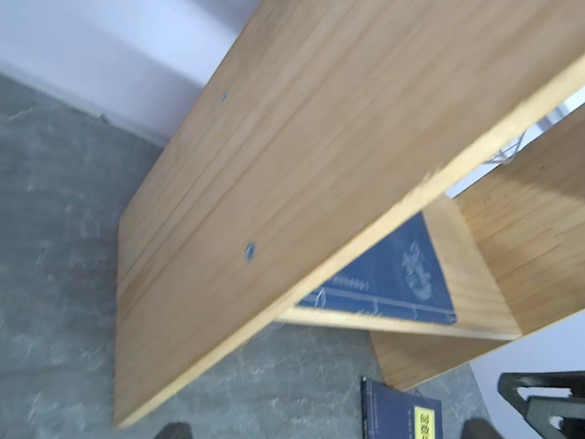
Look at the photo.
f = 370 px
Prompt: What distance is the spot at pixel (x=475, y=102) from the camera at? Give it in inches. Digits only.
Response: 5

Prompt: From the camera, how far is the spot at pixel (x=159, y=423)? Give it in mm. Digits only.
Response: 339

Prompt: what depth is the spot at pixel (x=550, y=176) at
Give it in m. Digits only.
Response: 0.46

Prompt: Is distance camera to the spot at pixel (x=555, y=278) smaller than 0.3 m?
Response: No.

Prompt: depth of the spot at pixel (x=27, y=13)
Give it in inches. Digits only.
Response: 17

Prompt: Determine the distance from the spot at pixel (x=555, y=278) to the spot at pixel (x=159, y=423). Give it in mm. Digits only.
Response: 457

